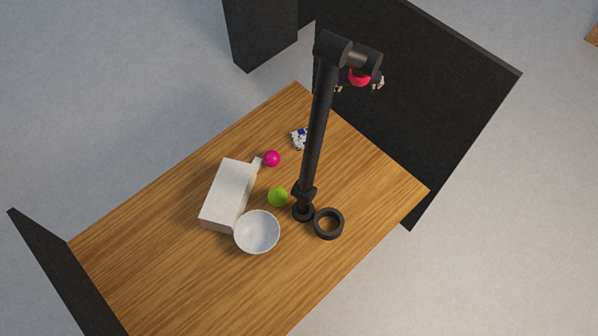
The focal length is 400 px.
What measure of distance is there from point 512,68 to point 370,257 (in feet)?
3.958

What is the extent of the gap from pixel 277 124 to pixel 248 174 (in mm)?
307

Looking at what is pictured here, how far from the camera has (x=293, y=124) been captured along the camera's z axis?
1.627 metres

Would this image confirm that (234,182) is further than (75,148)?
No

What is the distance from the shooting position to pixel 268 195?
1.415m

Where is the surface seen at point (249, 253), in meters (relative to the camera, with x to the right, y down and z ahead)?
(-0.160, 0.277, 1.304)

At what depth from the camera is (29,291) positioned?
1.926 m

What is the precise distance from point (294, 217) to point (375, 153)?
421mm

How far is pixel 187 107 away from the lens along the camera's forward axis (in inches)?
97.51

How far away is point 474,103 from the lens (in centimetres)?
122.7

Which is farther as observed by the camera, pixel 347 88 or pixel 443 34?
pixel 347 88

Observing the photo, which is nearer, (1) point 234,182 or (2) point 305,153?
(2) point 305,153

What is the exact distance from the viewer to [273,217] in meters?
1.367

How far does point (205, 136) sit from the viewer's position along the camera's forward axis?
2371 mm

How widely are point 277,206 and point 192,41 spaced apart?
179.4 centimetres

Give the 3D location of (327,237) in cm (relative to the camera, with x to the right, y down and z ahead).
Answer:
(9.6, 23.7, 136.1)

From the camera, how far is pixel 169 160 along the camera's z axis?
228.9cm

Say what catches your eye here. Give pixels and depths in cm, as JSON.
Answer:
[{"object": "bowl", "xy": [256, 231], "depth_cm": 139.7}, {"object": "box", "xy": [227, 195], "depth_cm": 137.2}, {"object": "ball", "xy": [271, 158], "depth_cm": 147.5}]
